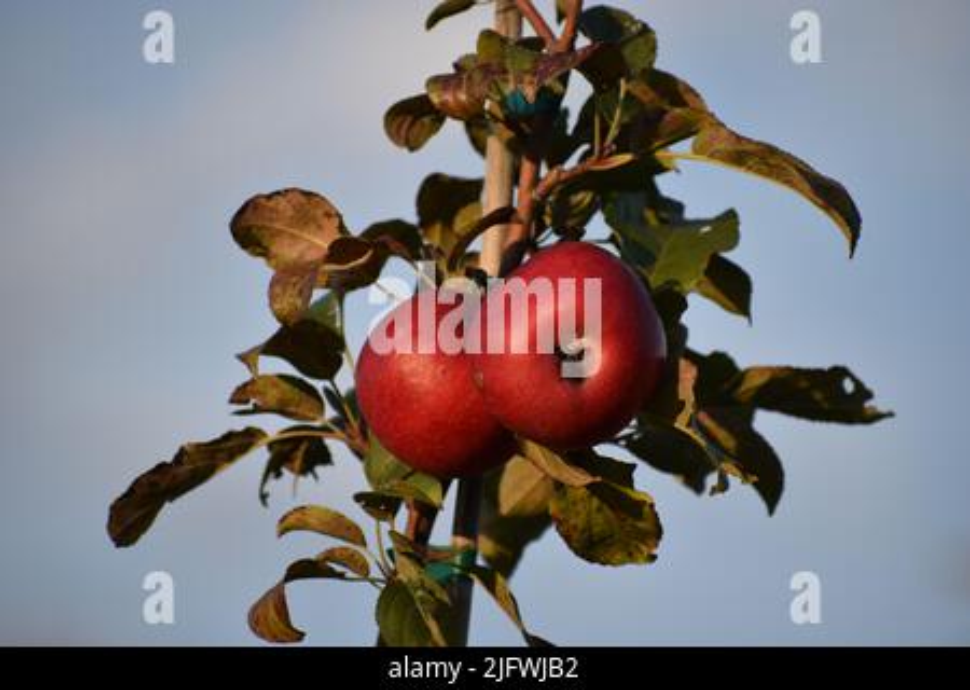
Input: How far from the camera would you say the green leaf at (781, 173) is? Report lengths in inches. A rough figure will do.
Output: The camera is 31 in from the green leaf at (781, 173).
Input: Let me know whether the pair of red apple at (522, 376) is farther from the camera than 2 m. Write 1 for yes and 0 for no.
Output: 0
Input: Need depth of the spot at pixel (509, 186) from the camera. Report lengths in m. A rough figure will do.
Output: Roughly 0.87 m from the viewpoint.
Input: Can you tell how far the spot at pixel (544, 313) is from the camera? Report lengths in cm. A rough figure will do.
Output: Maybe 76 cm.
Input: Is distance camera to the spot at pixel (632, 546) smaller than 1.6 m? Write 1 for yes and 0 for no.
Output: 1
